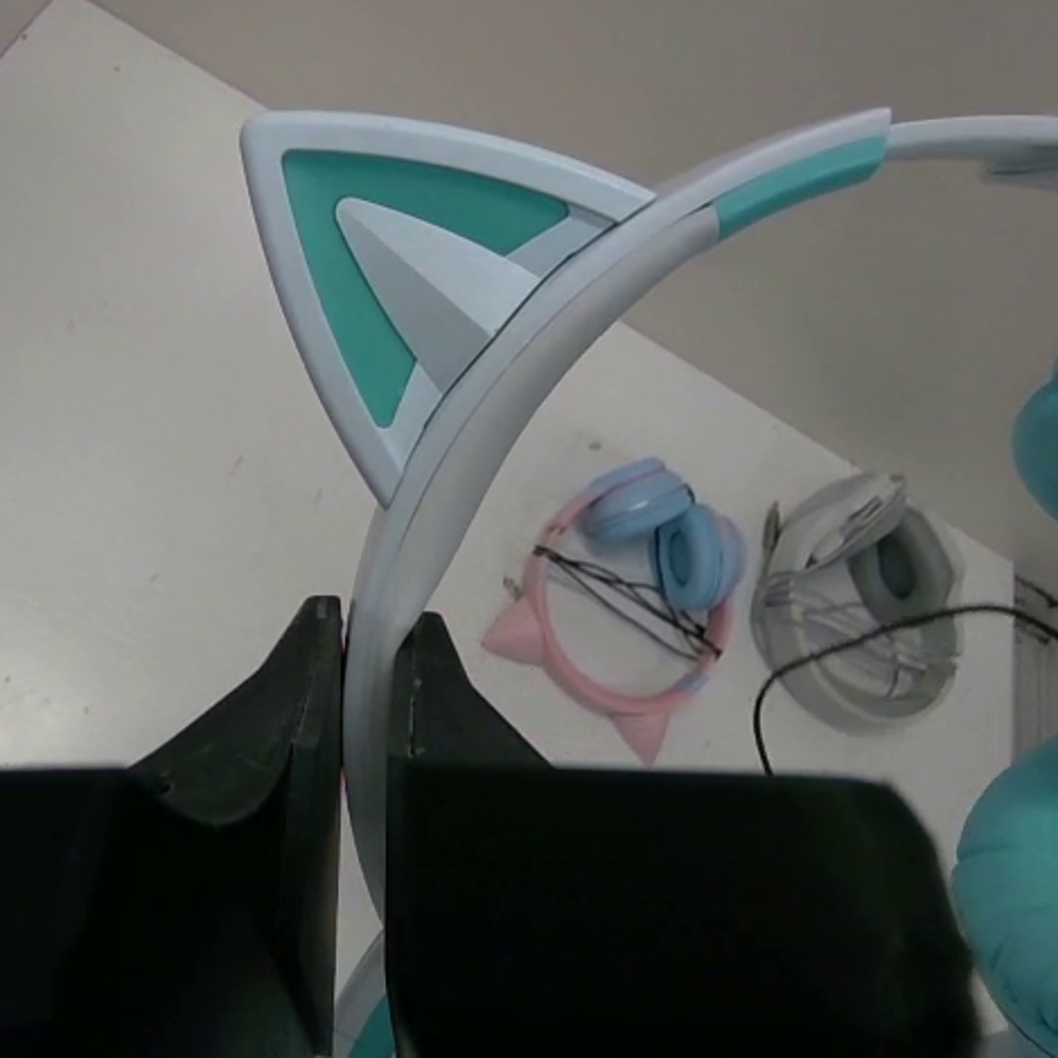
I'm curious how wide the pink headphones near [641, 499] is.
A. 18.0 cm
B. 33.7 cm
A

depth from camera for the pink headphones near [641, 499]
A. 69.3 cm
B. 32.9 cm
A

